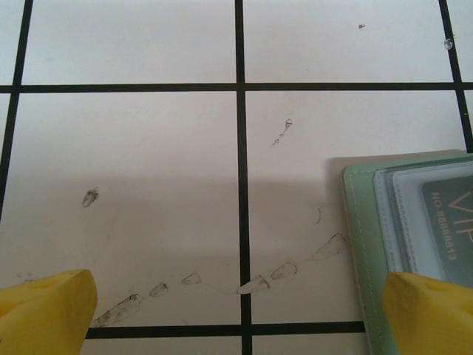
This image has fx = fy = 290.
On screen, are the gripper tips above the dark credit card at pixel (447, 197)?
No.
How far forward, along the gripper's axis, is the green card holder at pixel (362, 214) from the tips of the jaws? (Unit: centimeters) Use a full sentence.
The approach-axis offset between the TCP and the green card holder at pixel (362, 214) is 3.2 cm.
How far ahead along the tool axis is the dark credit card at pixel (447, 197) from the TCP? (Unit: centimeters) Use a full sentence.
The approach depth from the fingertips to the dark credit card at pixel (447, 197) is about 3.1 cm.
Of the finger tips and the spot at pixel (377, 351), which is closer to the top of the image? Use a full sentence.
The finger tips are closer to the top edge than the spot at pixel (377, 351).
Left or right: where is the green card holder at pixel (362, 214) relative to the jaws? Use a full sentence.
To center on the green card holder at pixel (362, 214), the arm must translate right.
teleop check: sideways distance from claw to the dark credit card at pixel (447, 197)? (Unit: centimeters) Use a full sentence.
The left/right gap between the gripper fingers and the dark credit card at pixel (447, 197) measures 8.2 cm right.
